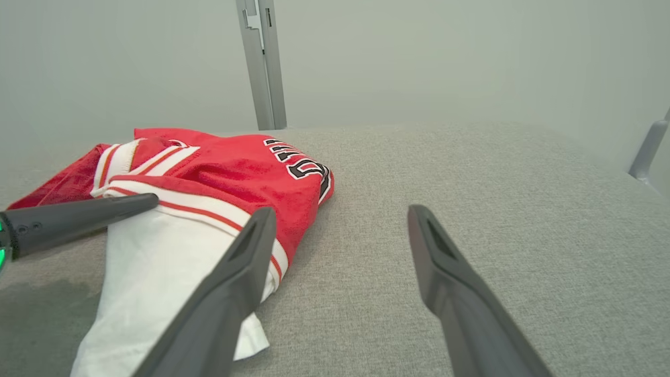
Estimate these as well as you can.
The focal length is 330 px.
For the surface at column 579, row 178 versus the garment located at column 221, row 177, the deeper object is the surface at column 579, row 178.
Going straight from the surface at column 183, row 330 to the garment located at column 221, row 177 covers 203 millimeters.
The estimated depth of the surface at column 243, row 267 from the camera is 82 millimeters.
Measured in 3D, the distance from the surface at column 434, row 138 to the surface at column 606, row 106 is 659 millimeters.
